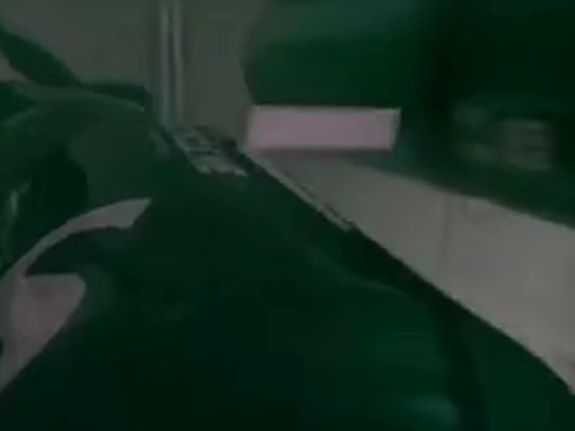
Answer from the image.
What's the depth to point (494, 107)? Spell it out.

Seven inches

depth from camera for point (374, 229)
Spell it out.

Eight inches

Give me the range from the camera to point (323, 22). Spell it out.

Eight inches

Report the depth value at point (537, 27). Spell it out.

Seven inches

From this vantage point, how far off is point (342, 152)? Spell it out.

Eight inches

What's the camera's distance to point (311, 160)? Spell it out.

Eight inches

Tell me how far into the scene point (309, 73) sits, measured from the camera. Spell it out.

Eight inches

